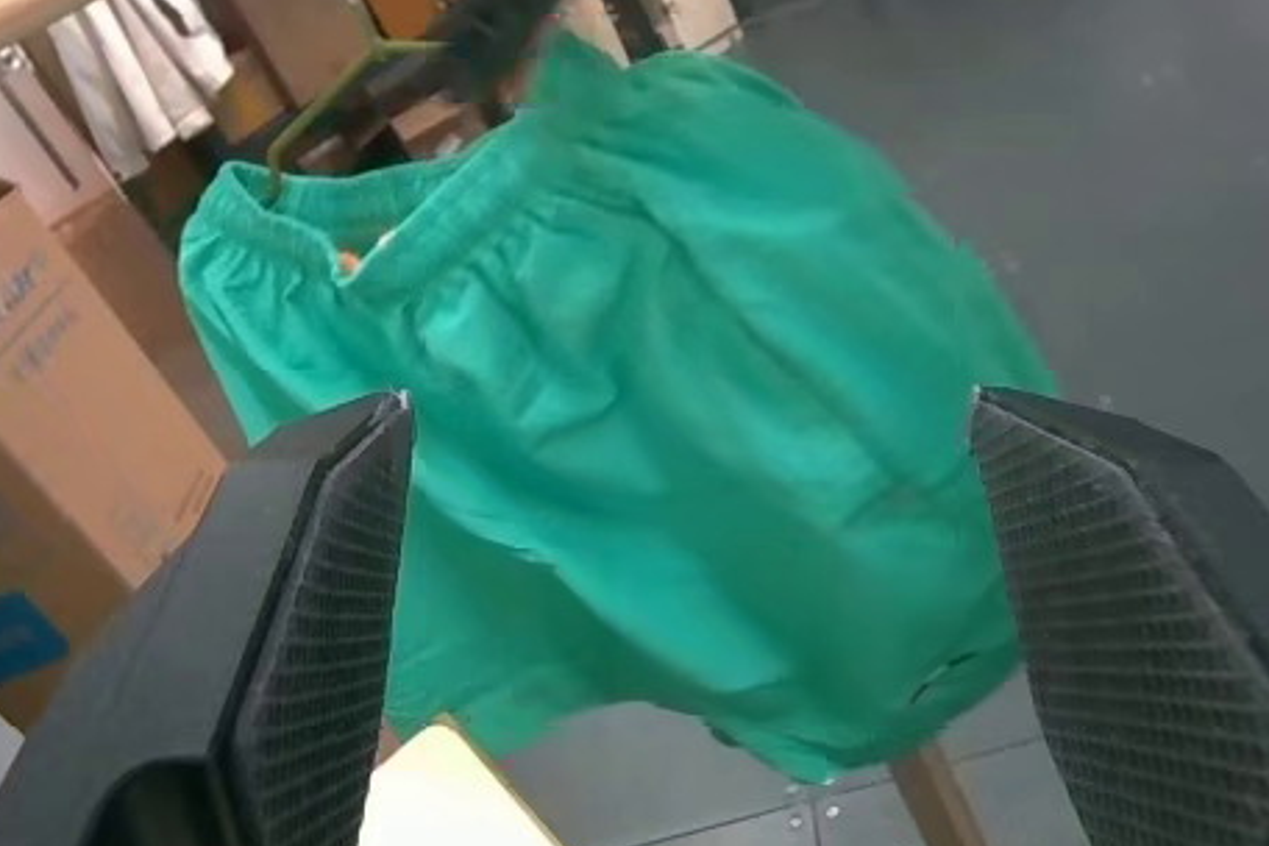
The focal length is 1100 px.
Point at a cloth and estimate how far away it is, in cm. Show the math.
Pixel: (674, 324)
Edges: (508, 127), (834, 773)
Span in the image = √((834 - 508)² + (773 - 127)²) = 724 px
Actual span ≈ 27.0 cm
Depth = focal length · actual span / span in the image = 1100 · 27.0 / 724 = 41.0 cm
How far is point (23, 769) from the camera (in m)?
0.060
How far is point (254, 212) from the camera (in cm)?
42.2
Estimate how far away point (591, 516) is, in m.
0.399
